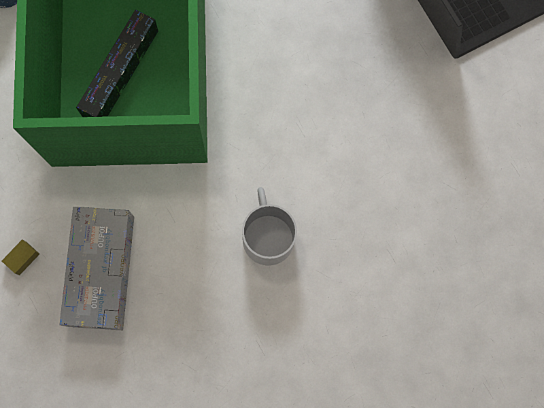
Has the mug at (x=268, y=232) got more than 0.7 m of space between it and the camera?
yes
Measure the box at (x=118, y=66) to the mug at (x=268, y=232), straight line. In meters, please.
0.37
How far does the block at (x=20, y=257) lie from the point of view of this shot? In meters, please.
1.26
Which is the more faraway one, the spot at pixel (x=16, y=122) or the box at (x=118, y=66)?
box at (x=118, y=66)
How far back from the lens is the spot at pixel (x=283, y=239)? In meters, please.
1.30
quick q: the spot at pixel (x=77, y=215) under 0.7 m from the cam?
no
